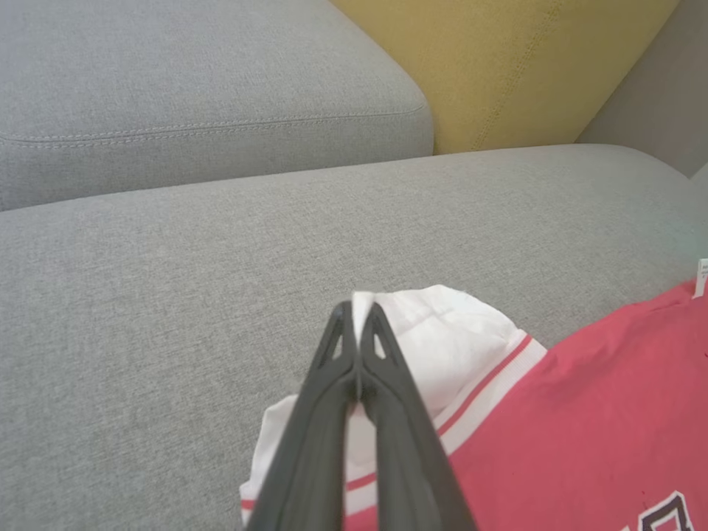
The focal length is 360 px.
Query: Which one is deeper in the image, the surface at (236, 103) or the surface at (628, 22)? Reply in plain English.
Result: It would be the surface at (628, 22).
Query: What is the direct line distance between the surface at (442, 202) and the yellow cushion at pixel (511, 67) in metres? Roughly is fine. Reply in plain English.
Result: Around 0.32 m.
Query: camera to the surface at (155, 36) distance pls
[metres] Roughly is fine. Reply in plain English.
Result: About 0.40 m.
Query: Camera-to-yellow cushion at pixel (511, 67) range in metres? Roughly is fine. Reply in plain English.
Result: That's 0.49 m.
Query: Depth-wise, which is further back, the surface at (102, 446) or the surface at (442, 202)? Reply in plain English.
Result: The surface at (442, 202) is further.
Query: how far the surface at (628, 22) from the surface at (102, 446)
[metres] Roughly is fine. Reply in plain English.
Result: The distance is about 0.71 m.
